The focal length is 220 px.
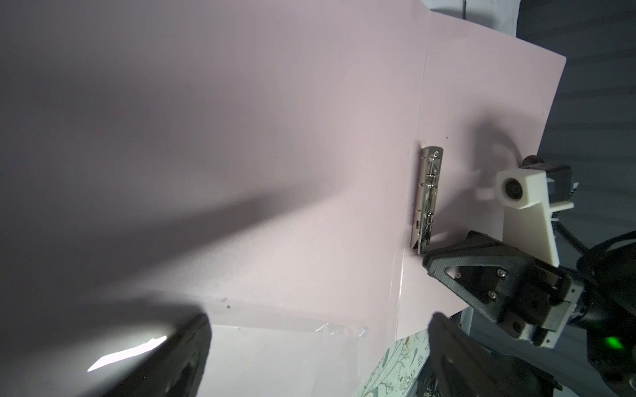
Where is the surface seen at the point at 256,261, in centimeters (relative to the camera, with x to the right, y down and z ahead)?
(-3.0, 2.9, 10.9)

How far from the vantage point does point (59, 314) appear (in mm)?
66

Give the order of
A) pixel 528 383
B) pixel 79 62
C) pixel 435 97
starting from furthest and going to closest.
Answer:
pixel 528 383, pixel 435 97, pixel 79 62

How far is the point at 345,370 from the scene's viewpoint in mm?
184

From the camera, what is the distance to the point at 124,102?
67 millimetres

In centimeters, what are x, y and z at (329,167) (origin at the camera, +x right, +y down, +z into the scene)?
(0.6, -1.6, 12.7)

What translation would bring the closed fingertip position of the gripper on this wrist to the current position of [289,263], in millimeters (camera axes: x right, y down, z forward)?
(-15, -18, 27)

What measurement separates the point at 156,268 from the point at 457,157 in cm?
25.0

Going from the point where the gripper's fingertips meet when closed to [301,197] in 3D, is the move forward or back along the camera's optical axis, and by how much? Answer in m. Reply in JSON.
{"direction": "forward", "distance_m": 0.025}

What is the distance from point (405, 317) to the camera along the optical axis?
0.794 feet

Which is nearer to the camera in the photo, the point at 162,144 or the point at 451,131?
the point at 162,144

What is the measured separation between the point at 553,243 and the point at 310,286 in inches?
9.09

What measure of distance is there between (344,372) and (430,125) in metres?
0.210

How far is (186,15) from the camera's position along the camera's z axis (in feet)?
0.239

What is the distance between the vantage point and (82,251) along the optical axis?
0.067m

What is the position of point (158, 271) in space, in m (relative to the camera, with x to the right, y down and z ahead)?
(-0.058, 0.025, 0.081)

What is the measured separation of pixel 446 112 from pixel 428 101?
0.073 ft

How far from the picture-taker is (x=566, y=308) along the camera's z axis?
184 millimetres

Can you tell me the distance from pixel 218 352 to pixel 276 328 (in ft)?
0.101

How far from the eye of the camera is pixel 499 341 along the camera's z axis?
0.649 m

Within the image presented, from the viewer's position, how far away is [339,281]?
153 millimetres

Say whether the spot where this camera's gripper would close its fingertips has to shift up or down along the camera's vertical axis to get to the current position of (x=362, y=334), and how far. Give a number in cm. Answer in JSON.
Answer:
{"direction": "down", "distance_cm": 5.9}

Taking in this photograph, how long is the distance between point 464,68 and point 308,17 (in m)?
0.164

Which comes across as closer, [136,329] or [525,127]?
[136,329]

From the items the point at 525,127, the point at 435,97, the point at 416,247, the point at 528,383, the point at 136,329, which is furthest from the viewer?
the point at 528,383

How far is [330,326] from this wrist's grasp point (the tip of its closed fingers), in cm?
7.1
